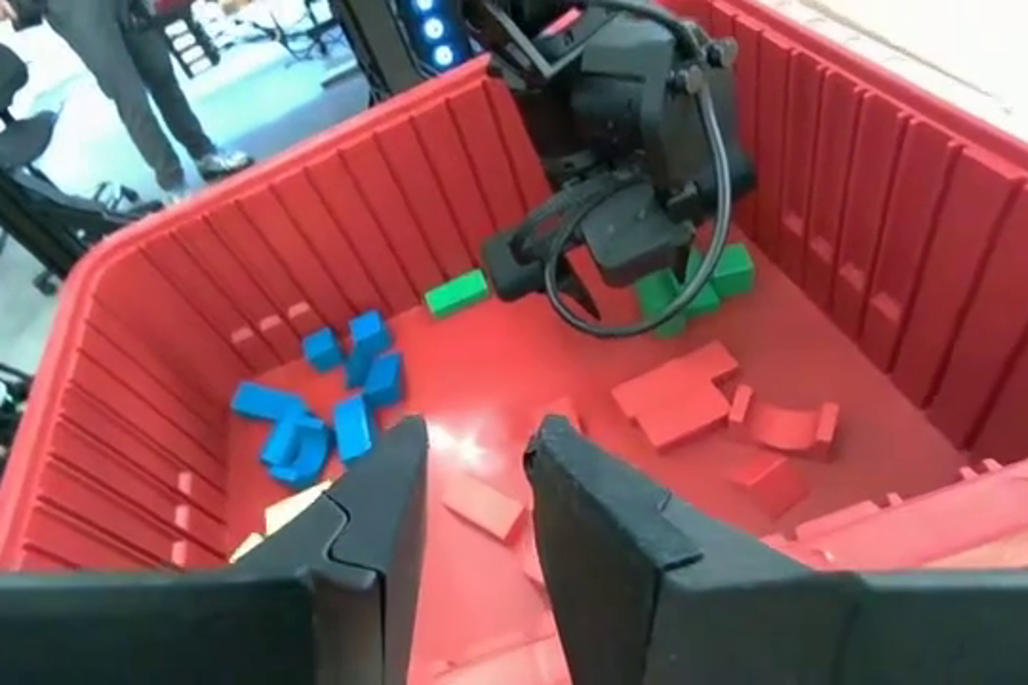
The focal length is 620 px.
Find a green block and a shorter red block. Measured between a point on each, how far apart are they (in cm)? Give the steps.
Green block: pixel (731, 278), depth ≈ 49.9 cm
Shorter red block: pixel (766, 476), depth ≈ 40.0 cm
Difference in the image plane ≈ 14.0 cm
Depth difference = 49.9 - 40.0 = 9.9 cm
Distance = √(difference in the image plane² + depth difference²) = √(14.0² + 9.9²) = 17.1 cm
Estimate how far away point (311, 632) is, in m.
0.036
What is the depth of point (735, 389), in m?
0.461
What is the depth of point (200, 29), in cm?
203.1
